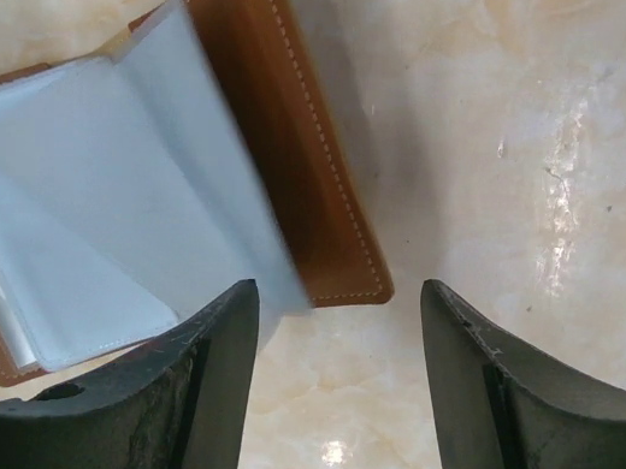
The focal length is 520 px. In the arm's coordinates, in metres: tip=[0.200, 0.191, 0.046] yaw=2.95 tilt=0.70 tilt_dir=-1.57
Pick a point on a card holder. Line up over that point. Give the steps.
Card holder: at (237, 3)
Where the gripper would land: (345, 278)
Error right in the image ≈ -0.030 m
Error up in the image ≈ 0.079 m
Image right, in the arm's axes = (cos(yaw), sin(yaw)) = (cos(2.95), sin(2.95)) = (-0.982, 0.190)
Image up, in the arm's axes = (-sin(yaw), cos(yaw)) = (-0.190, -0.982)
Move = error right · image right + error up · image up = -0.030 · (-0.982, 0.190) + 0.079 · (-0.190, -0.982) = (0.014, -0.083) m
Goal = tip + move = (0.200, 0.191) + (0.014, -0.083) = (0.214, 0.108) m
Length of the move = √(0.014² + (-0.083)²) = 0.084 m
Lined up before the move (within 0.02 m)? 0.084 ≥ 0.02, so no
